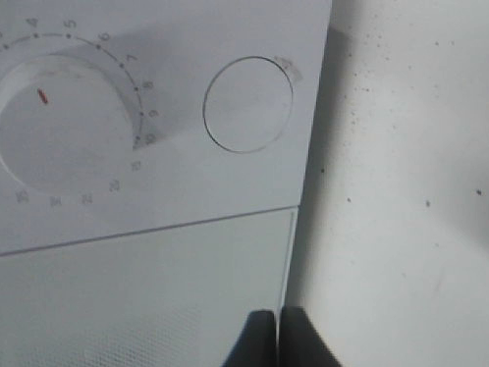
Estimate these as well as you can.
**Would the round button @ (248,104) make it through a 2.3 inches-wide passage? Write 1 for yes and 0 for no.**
1

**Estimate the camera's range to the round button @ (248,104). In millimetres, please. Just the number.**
171

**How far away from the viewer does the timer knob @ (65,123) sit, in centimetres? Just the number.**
13.4

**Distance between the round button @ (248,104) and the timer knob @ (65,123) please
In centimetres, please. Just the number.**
6.2

